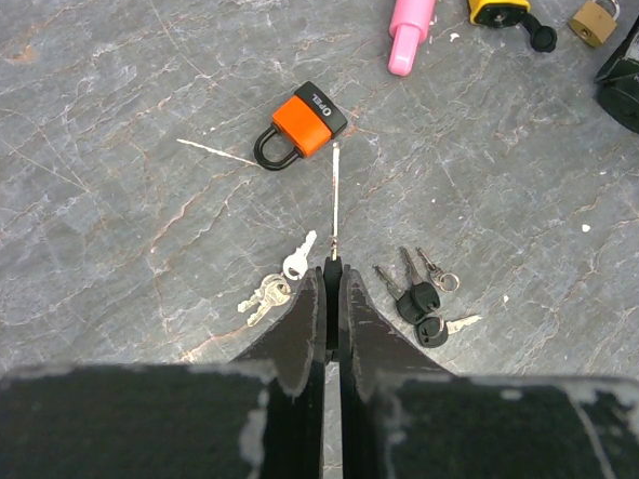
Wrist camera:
[request] To reach the orange padlock @ x=309, y=121 starting at the yellow padlock @ x=593, y=24, which would be the wrong way to move in the image, right or left?
[reply] right
[request] To touch the black padlock @ x=635, y=95 and then the orange padlock @ x=309, y=121, should the gripper travel to the left or right?
[reply] left
[request] Drag the black padlock @ x=635, y=95 horizontally toward the nearest side edge of the frame. Which of its sides is at the back, left or right?
[reply] left
[request] If fog creeps into the image from the bottom edge, which of the thin silver key @ x=396, y=292 or the black padlock @ x=635, y=95 is swallowed first?
[reply] the thin silver key
[request] Suppose the yellow padlock @ x=593, y=24 gets bumped leftward in the photo. Does that move it toward the centre?
[reply] yes
